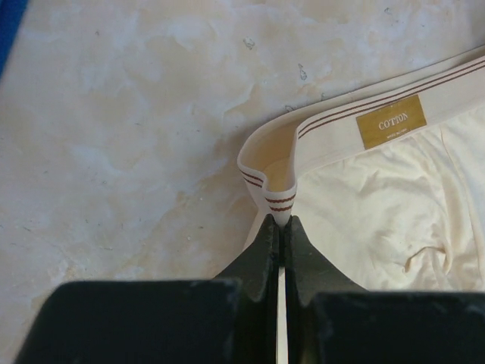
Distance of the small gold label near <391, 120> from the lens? 22.8 centimetres.
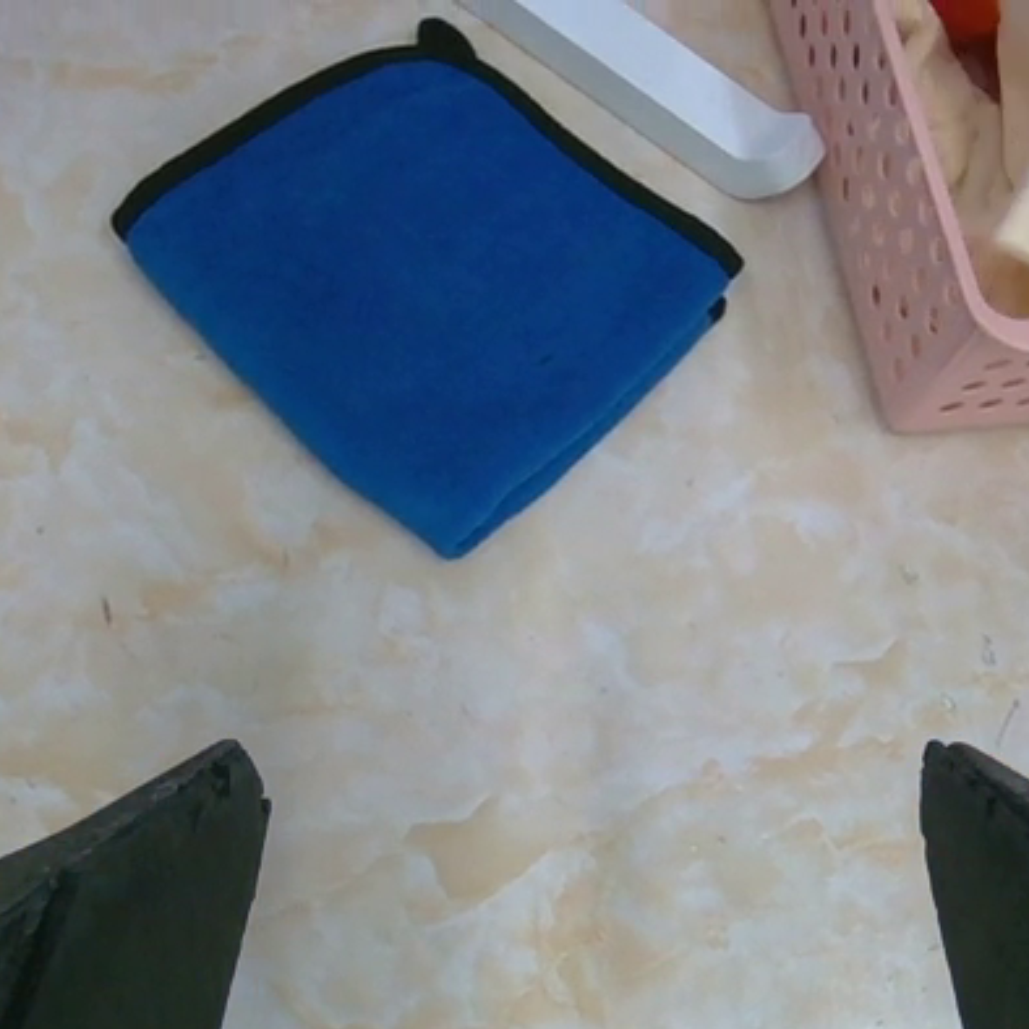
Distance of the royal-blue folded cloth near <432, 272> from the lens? 37.7 centimetres.
